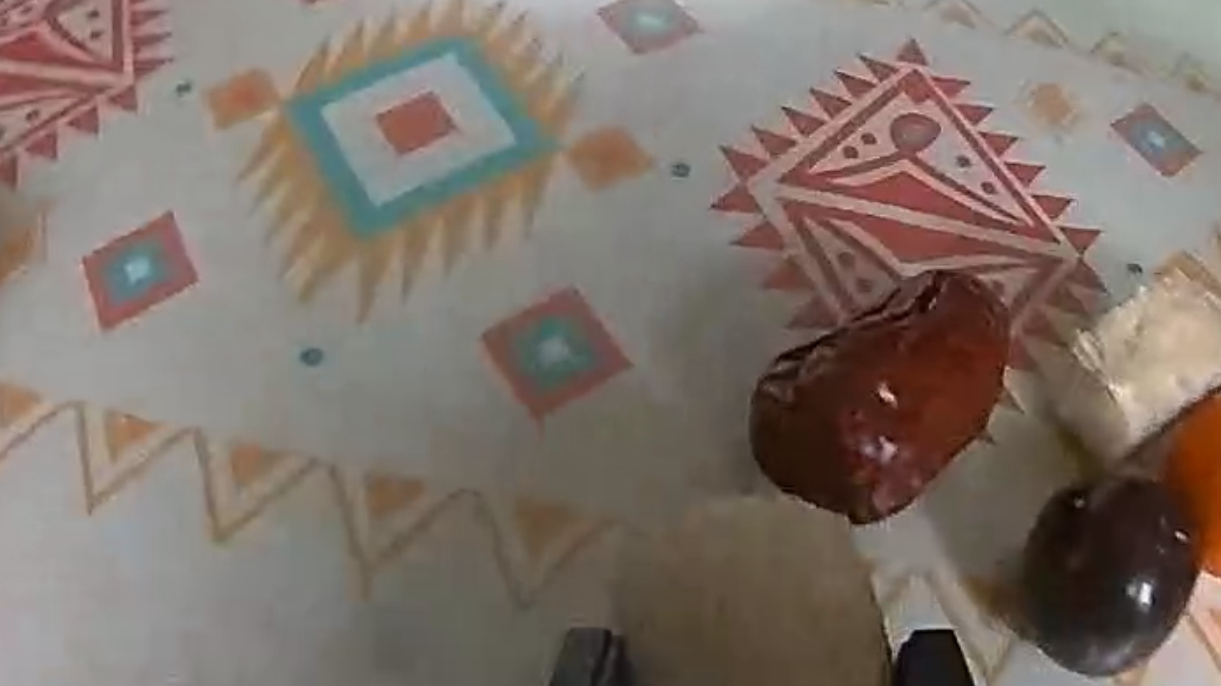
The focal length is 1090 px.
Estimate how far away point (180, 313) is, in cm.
14.9
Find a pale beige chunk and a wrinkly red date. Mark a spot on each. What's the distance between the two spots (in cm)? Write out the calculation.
Pale beige chunk: pixel (760, 683), depth ≈ 11.4 cm
Wrinkly red date: pixel (884, 396), depth ≈ 13.5 cm
Offset in the image plane ≈ 3.4 cm
Depth offset = 13.5 - 11.4 = 2.1 cm
Straight-line distance = sqrt(offset in the image plane^2 + depth offset^2) = sqrt(3.4^2 + 2.1^2) = 4.0 cm
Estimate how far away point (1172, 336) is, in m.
0.149
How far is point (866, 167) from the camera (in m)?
0.197
